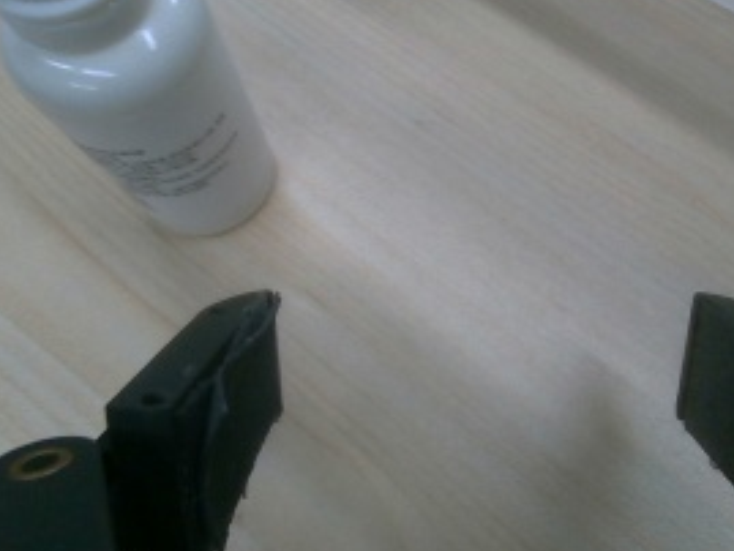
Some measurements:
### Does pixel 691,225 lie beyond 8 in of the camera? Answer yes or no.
No

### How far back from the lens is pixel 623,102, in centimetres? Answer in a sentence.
Pixel 623,102 lies at roughly 13 cm from the camera.

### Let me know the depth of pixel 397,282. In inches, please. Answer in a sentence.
Seen from the camera, pixel 397,282 lies at a depth of 5 in.

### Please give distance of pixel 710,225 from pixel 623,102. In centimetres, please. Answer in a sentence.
The actual distance between pixel 710,225 and pixel 623,102 is close to 3 cm.

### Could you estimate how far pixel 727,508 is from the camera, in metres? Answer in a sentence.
Pixel 727,508 is at a depth of 0.11 m.

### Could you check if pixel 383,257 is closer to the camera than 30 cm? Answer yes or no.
Yes

